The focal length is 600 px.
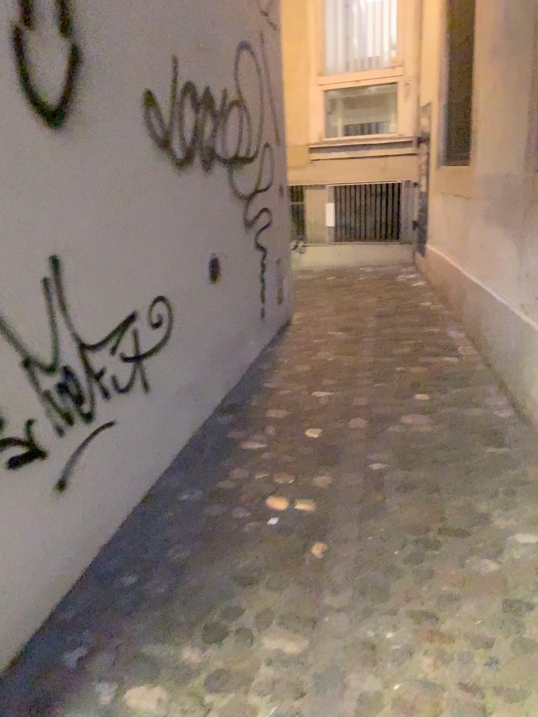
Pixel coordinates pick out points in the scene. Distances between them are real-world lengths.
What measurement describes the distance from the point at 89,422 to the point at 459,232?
9.57ft

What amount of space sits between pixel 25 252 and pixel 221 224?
4.74 ft

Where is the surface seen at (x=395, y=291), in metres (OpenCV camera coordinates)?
(1.03, -0.48, 4.83)

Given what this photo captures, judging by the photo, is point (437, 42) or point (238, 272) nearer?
point (238, 272)

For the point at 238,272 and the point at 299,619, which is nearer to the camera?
the point at 299,619

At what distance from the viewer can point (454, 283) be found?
4.13 m

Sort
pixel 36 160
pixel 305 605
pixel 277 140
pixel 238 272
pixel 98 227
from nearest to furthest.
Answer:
pixel 36 160, pixel 305 605, pixel 98 227, pixel 238 272, pixel 277 140

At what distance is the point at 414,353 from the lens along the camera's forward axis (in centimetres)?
348

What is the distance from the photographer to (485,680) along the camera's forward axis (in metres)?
1.47

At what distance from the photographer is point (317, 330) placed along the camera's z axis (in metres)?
3.98

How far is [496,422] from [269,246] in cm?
173

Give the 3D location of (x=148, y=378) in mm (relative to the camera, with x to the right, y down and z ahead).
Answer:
(-454, 105, 2270)

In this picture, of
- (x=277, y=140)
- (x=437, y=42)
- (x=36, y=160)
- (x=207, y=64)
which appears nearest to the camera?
(x=36, y=160)

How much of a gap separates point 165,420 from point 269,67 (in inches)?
92.1

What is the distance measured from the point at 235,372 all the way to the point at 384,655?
1.84 meters

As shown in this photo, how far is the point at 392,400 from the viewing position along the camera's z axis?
9.61 ft

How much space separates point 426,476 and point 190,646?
1.12m

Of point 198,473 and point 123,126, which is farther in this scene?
point 198,473

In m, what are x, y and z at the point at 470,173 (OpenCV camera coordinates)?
(1.17, -1.02, 3.43)

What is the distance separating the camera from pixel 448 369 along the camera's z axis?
322cm

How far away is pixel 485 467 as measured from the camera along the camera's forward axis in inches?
91.6

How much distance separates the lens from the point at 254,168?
3402 millimetres

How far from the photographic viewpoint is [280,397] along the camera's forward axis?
3027 millimetres
